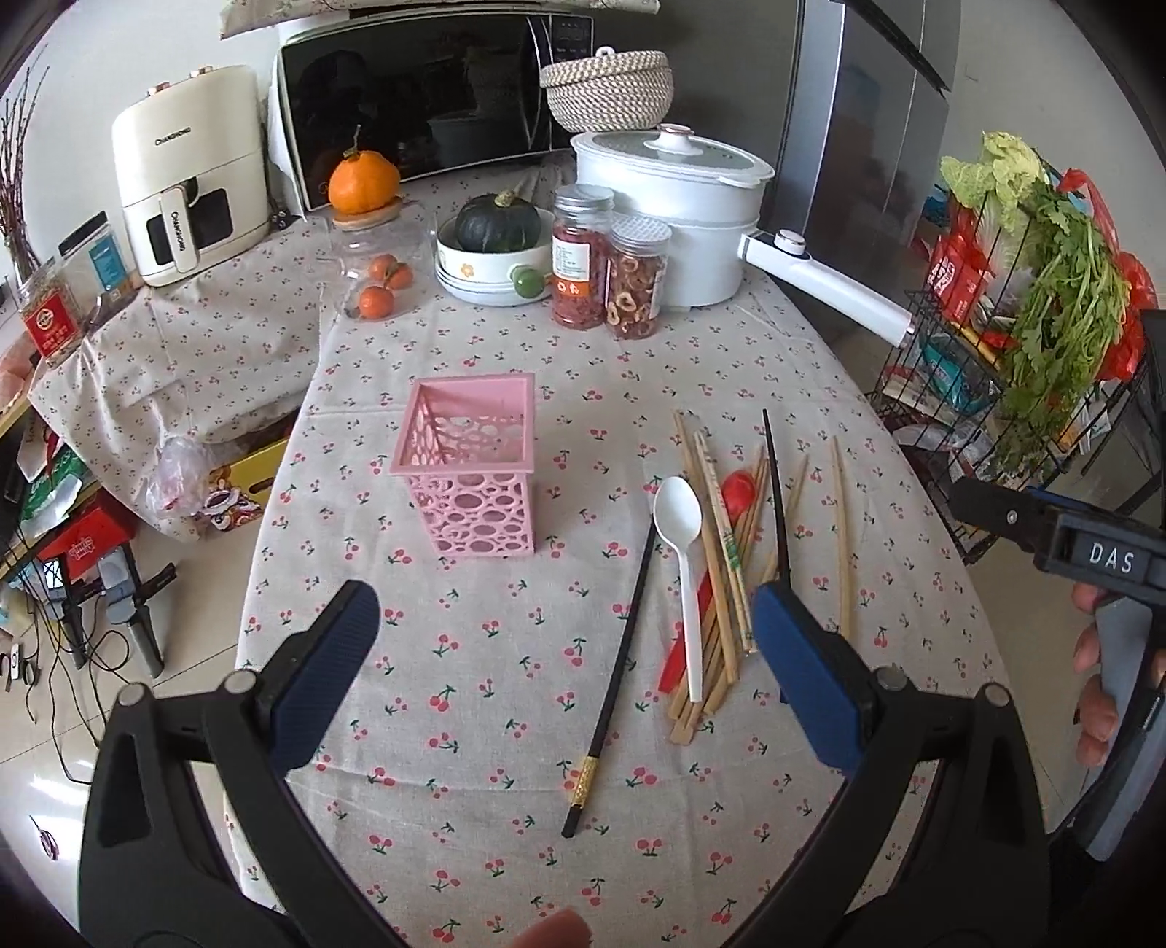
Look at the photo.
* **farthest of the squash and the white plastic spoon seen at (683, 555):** squash
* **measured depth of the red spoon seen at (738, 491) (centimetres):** 32.5
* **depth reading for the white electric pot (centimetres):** 39.1
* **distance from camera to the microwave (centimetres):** 42.5
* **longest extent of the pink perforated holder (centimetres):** 12.0
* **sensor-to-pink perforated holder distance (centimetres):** 22.6
